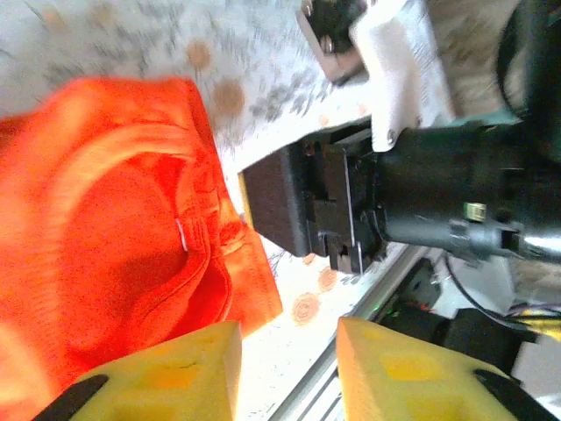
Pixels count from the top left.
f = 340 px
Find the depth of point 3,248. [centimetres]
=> 17.9 cm
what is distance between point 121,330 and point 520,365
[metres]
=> 0.322 m
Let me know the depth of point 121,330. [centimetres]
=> 22.5 cm
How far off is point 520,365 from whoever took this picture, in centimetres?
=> 29.0 cm
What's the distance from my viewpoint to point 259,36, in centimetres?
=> 28.9 cm
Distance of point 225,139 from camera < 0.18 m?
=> No
